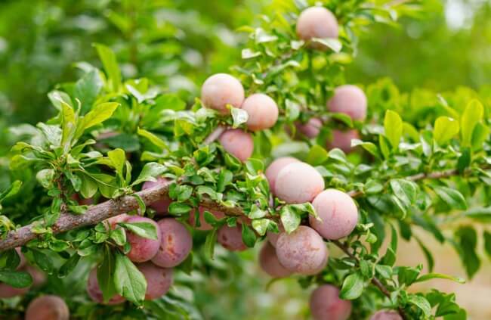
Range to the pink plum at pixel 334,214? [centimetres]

66.5 cm from the camera.

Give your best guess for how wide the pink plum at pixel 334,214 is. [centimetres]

4.0 cm wide.

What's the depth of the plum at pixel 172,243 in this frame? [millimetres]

Somewhere near 693 mm.

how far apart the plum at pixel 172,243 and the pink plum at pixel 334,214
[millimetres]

Estimated: 139 mm.

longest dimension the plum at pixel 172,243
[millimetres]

I'd put the plum at pixel 172,243 at 40 mm.

